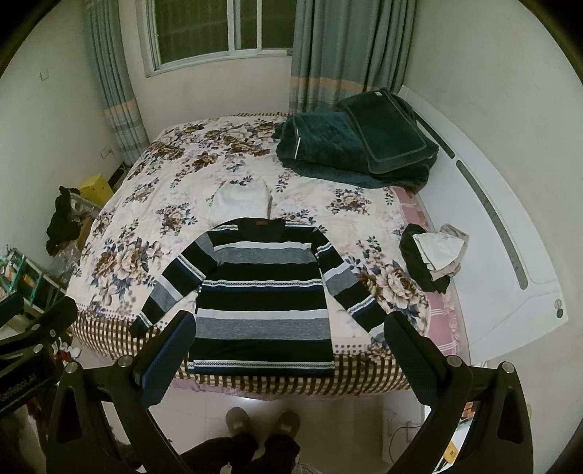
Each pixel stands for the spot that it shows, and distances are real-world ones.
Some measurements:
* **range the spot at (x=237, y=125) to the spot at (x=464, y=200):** 140.4 cm
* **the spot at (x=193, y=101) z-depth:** 149.0 cm
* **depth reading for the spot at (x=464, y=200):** 73.7 cm
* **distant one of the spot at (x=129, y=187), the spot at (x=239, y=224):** the spot at (x=129, y=187)
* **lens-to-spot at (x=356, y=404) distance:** 83.9 cm
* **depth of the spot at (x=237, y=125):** 132.8 cm
